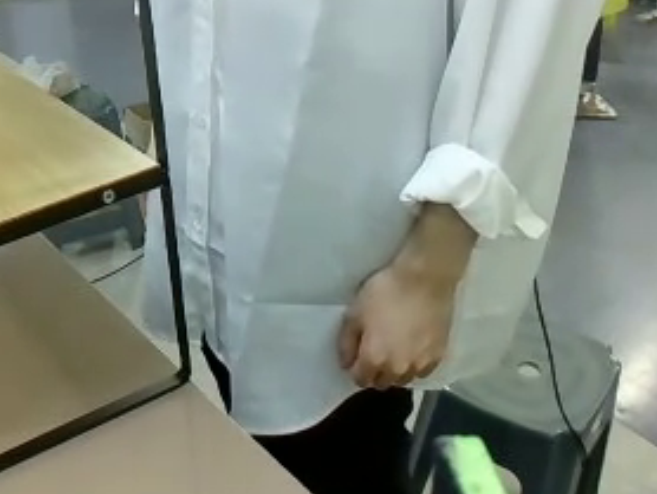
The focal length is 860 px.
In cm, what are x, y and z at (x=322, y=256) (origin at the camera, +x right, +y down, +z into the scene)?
(-0.4, 0.8, 69.6)

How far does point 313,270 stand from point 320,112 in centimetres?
13.9

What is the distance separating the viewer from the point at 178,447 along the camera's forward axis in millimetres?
508

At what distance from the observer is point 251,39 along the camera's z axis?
628mm

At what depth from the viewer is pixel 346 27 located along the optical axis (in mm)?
598

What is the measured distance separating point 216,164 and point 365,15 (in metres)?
0.188

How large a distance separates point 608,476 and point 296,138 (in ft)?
3.962

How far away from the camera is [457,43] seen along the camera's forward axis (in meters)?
0.589

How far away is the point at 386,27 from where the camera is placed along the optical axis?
599mm

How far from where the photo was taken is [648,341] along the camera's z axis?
75.09 inches

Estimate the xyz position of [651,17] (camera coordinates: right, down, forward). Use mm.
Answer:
(1709, -1153, 4115)

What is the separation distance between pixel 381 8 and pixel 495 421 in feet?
2.465

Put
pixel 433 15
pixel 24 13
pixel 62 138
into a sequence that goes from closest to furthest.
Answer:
pixel 62 138, pixel 433 15, pixel 24 13

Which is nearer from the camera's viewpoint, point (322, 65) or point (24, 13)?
point (322, 65)

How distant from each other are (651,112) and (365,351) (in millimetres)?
2752

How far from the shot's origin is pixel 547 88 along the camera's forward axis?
61.5 cm

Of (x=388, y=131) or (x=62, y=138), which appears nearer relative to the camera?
(x=62, y=138)

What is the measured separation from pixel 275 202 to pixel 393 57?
147 mm

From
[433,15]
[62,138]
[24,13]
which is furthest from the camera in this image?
[24,13]

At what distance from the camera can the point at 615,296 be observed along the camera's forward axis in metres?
2.071

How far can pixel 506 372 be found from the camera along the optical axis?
4.125 feet

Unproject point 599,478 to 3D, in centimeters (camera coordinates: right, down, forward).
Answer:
(48.5, 40.1, 141.6)
